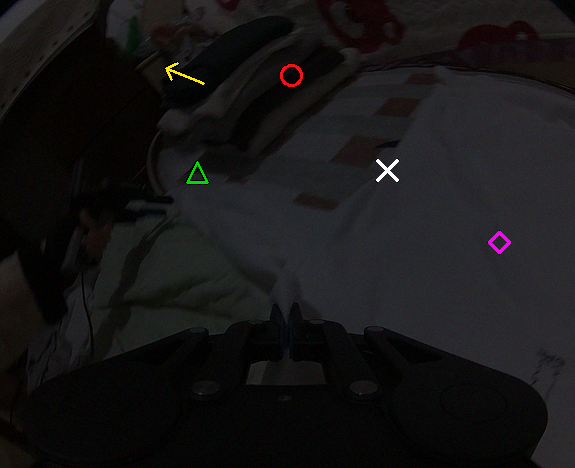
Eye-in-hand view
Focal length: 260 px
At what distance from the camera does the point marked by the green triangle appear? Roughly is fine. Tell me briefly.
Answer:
About 60 cm from the camera.
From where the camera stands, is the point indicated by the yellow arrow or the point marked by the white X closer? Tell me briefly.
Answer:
I'd say the point marked by the white X.
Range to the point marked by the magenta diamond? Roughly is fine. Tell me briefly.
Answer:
Maybe 17 cm.
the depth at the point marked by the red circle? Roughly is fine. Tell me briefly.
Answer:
Maybe 45 cm.
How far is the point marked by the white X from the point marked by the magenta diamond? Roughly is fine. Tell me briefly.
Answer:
Close to 15 cm.
